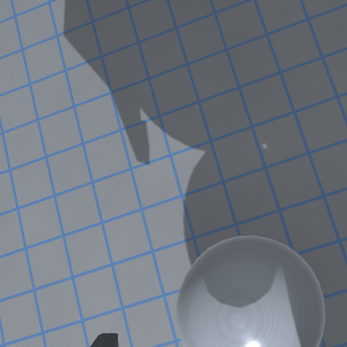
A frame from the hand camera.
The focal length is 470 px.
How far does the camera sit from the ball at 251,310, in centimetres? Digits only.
11.5

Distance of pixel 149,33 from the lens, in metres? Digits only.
0.185

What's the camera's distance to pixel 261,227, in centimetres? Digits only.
16.0

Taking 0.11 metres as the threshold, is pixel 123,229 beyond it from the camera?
Yes.

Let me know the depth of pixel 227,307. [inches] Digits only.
4.6

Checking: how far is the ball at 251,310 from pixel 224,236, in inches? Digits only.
1.9

